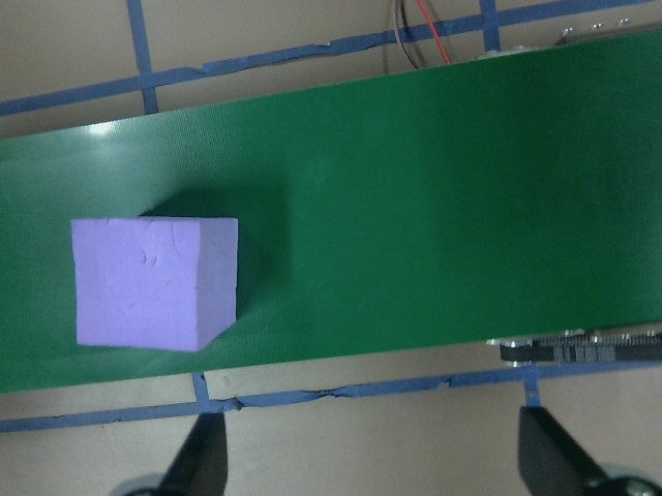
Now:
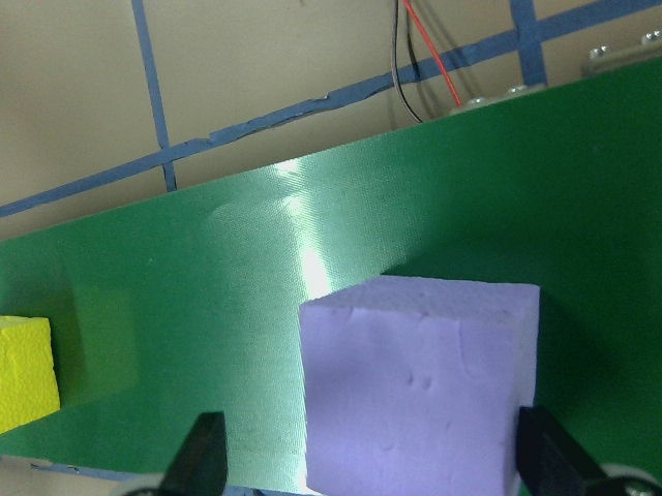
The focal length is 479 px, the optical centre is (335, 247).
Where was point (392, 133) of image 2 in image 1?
[435, 67]
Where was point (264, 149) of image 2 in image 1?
[263, 83]
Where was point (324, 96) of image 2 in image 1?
[326, 43]
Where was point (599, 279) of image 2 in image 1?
[566, 171]
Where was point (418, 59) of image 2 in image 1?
[409, 25]
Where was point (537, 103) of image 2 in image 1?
[536, 57]
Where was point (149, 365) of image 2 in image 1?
hidden
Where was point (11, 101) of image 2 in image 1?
out of view
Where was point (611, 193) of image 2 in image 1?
[576, 117]
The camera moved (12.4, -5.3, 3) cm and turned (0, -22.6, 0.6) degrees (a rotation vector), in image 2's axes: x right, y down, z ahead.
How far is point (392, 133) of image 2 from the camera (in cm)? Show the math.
In image 1: (435, 67)
Lens distortion: small
Corrected for the turn = (435, 67) rotated by (0, 22.6, -0.6) degrees = (660, 31)
Shift in x = 660 - 392 = 268 px
Pixels from centre = 660 - 335 = 325 px
Depth = (focal length * move right - pixels from centre * move ahead) / shift = (479 * 12.4 - 325 * 3) / 268 = (5939.6 - 975) / 268 = 4964.6 / 268 = 18.5 cm
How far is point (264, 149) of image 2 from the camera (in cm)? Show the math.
In image 1: (263, 83)
Lens distortion: small
Corrected for the turn = (263, 83) rotated by (0, 22.6, -0.6) degrees = (453, 80)
Shift in x = 453 - 264 = 189 px
Pixels from centre = 453 - 335 = 118 px
Depth = (focal length * move right - pixels from centre * move ahead) / shift = (479 * 12.4 - 118 * 3) / 189 = (5939.6 - 354) / 189 = 5585.6 / 189 = 29.6 cm
